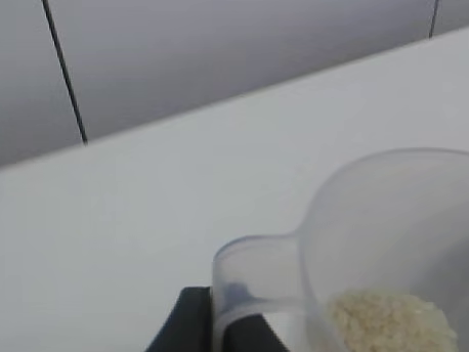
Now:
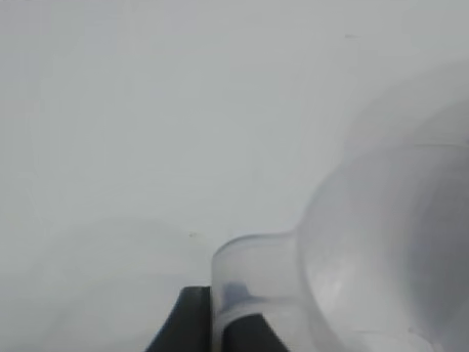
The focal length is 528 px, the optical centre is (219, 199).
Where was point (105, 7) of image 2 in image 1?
[63, 156]
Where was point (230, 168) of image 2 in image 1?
hidden
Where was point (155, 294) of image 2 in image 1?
out of view
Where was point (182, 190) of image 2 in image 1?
hidden
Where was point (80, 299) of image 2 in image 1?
out of view
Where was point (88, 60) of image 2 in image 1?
[51, 214]
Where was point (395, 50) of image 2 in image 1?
[343, 160]
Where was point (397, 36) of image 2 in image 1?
[342, 145]
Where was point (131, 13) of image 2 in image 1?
[88, 158]
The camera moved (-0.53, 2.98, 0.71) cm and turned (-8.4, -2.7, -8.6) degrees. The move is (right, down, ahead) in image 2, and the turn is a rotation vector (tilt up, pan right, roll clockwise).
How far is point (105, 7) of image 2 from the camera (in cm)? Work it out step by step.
Match in image 1: (63, 156)
Lens distortion: small
Corrected for the turn = (63, 156) rotated by (8.4, 2.7, 8.6) degrees = (100, 56)
Shift in y = 56 - 7 = 49 px
Pixels from centre = 56 - 199 = -143 px
Depth = (focal length * move down - pixels from centre * move ahead) / shift = (528 * 2.98 - (-143) * 0.71) / 49 = (1573.44 - (-101.53)) / 49 = 1674.97 / 49 = 34.2 cm
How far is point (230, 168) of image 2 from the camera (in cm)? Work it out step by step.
Match in image 1: hidden, so can't triangulate
Depth by eye: about 25.2 cm
